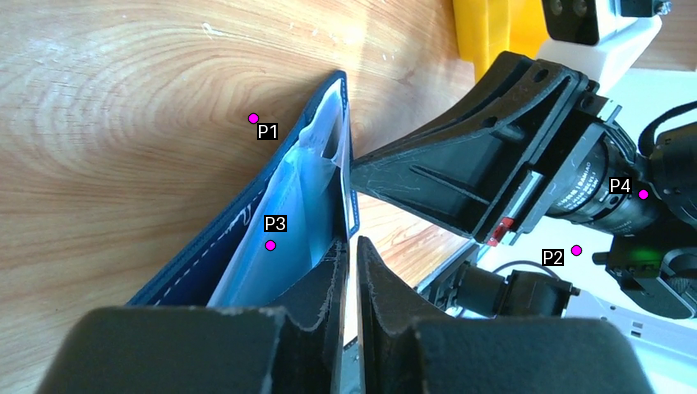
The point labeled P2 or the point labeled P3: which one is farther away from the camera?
point labeled P2
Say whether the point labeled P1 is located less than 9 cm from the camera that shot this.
No.
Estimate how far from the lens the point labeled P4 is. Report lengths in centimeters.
21.3
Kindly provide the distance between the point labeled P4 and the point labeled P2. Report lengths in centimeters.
54.6
